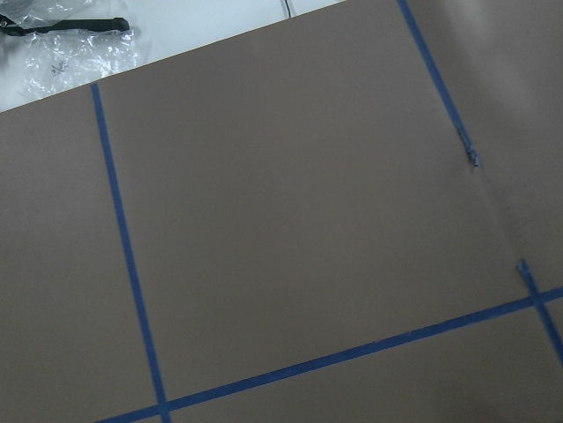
camera-to-spot at <85, 29> distance:
635 mm.
far object the spot at <418, 347> vs the spot at <227, 69>:
The spot at <227, 69>.
the spot at <418, 155> → the spot at <418, 347> length:
205 mm.
range to the spot at <536, 35>:
471 mm.
est. distance the spot at <536, 35> to the spot at <367, 212>:
288 mm.
the spot at <227, 69>–the spot at <85, 29> distance:
294 mm.
